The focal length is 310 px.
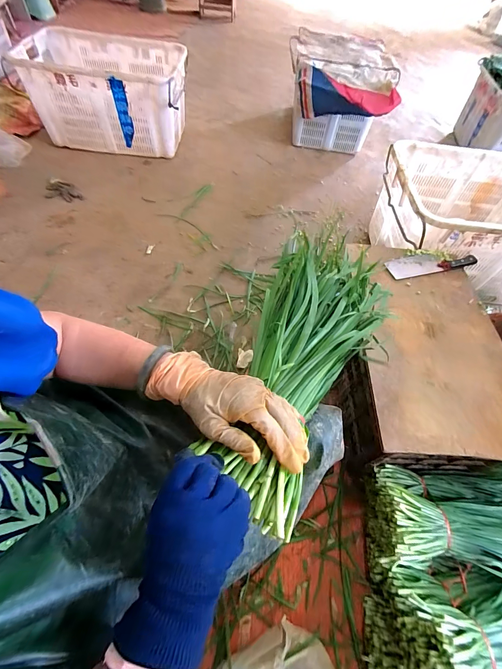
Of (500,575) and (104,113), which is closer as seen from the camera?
(500,575)

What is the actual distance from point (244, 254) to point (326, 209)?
46.2 cm

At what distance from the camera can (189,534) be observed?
239 mm

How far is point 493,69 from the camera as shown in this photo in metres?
1.67

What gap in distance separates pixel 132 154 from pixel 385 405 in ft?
5.38

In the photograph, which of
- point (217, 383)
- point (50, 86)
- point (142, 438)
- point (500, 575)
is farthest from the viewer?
point (50, 86)

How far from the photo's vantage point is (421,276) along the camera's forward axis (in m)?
0.81

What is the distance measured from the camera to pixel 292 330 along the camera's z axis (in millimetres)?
417

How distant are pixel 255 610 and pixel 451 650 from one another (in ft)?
1.16

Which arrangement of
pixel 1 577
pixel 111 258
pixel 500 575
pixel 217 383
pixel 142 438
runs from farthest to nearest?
pixel 111 258, pixel 500 575, pixel 142 438, pixel 217 383, pixel 1 577

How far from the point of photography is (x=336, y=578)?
67.1cm

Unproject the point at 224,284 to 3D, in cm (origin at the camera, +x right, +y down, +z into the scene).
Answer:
(-9.6, -18.7, 111.7)

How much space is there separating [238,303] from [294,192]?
29.24 inches

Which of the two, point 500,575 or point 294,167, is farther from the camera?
point 294,167

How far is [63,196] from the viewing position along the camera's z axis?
130.7cm

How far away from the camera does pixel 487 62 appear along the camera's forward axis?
1702mm

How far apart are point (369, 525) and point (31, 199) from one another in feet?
5.40

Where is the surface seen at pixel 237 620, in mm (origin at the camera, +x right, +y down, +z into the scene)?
(-26, 584, 649)

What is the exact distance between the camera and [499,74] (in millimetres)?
1610

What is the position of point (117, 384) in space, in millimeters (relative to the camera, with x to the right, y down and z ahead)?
(-157, 59, 371)

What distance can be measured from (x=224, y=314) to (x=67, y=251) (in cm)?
66.2

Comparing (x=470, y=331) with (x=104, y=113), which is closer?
(x=470, y=331)

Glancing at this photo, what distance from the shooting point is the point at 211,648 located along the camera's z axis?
624 mm
